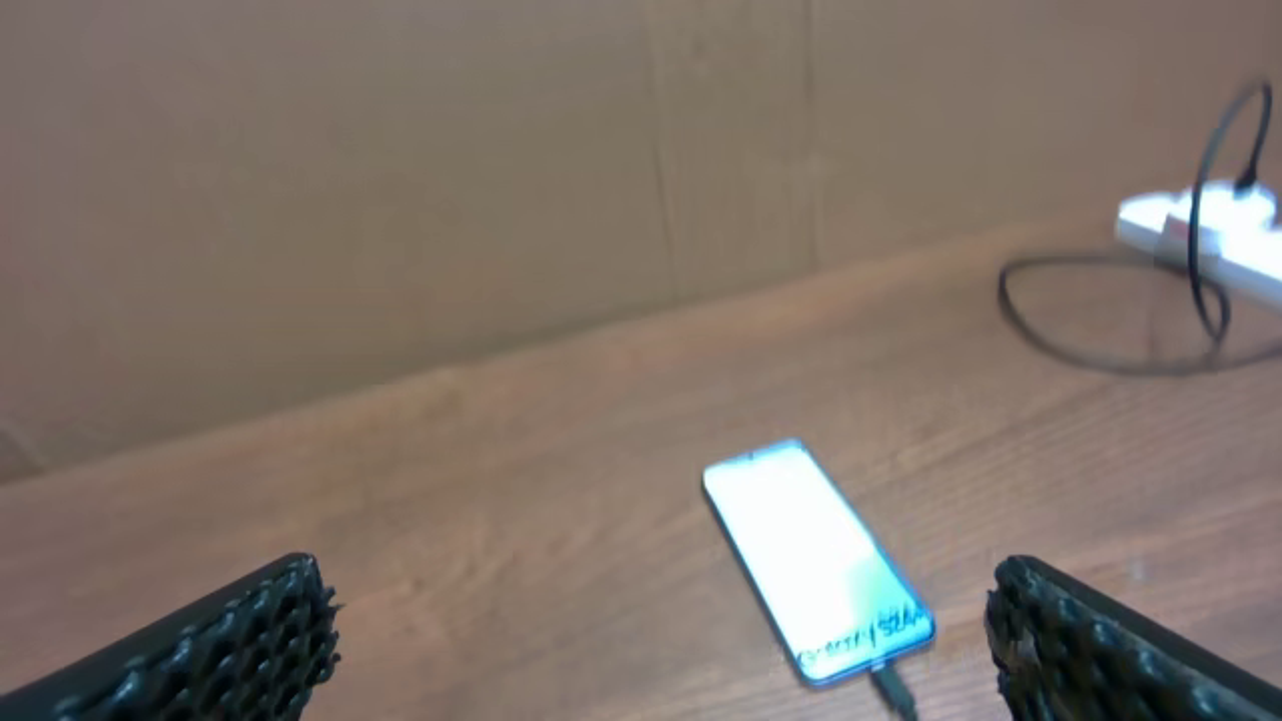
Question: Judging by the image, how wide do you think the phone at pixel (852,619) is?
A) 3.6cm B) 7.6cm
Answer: B

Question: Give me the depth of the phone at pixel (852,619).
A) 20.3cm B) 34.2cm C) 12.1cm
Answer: B

